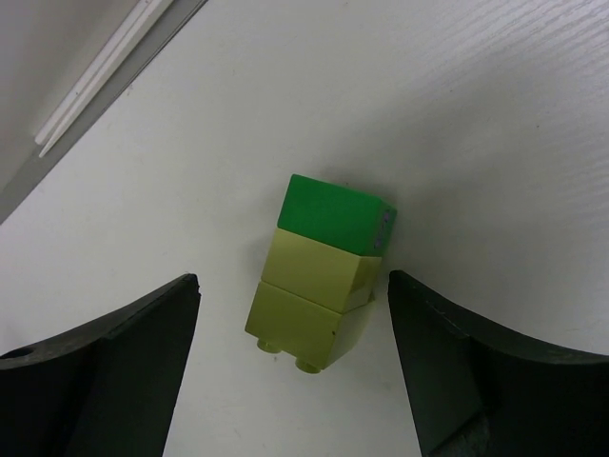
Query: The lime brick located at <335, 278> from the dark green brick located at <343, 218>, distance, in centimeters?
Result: 1.9 centimetres
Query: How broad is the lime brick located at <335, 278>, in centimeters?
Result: 1.9 centimetres
